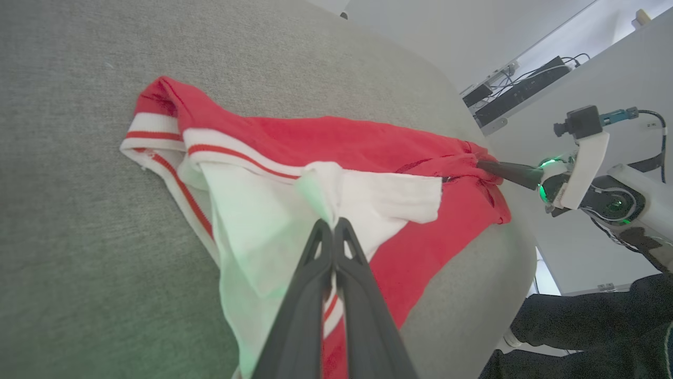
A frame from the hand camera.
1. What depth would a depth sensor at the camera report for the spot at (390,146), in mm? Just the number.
239
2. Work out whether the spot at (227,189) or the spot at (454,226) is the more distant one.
spot at (454,226)
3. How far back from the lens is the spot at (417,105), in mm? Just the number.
349
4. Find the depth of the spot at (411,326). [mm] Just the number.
193
